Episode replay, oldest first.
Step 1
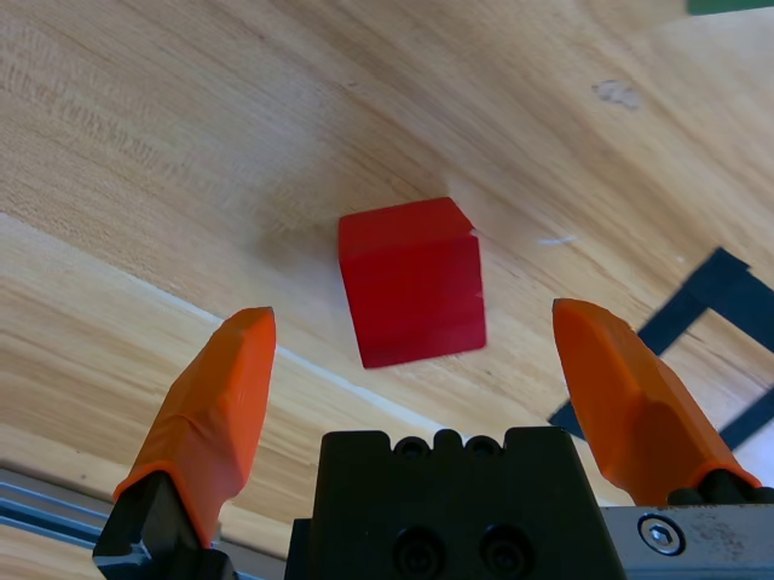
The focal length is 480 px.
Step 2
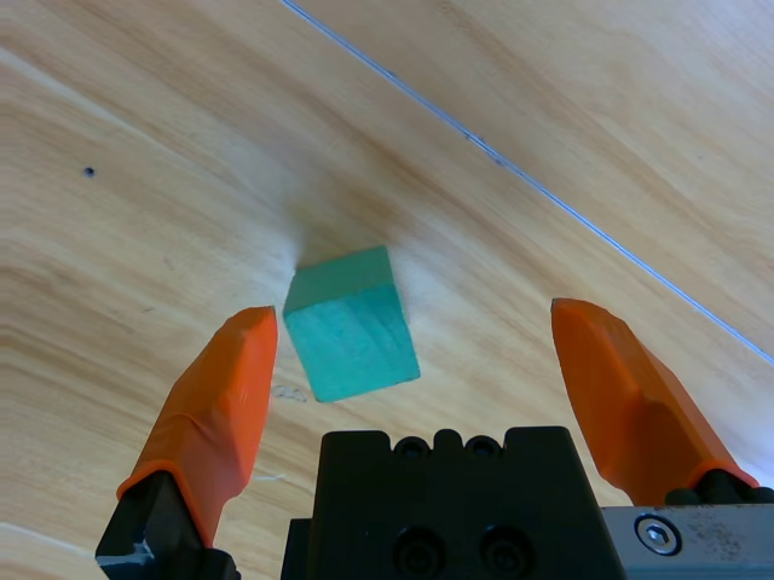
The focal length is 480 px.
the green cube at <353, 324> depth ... 0.165 m
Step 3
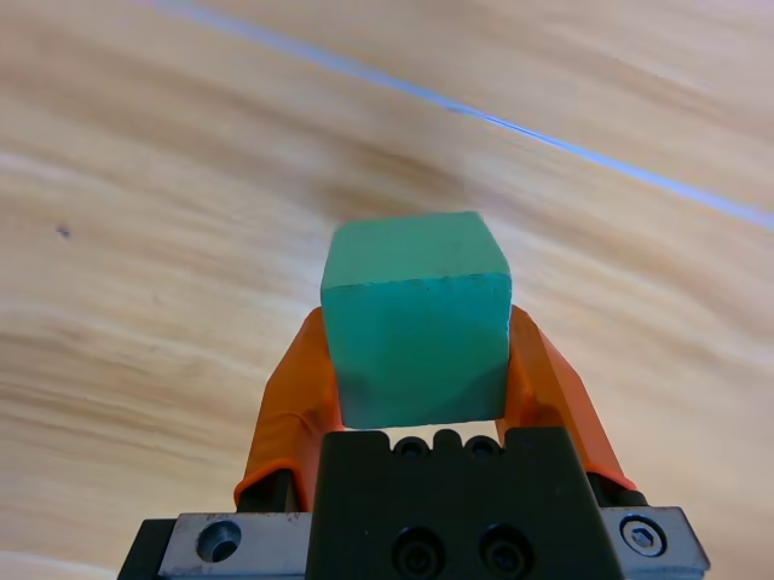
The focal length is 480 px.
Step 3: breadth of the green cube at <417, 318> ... 0.039 m
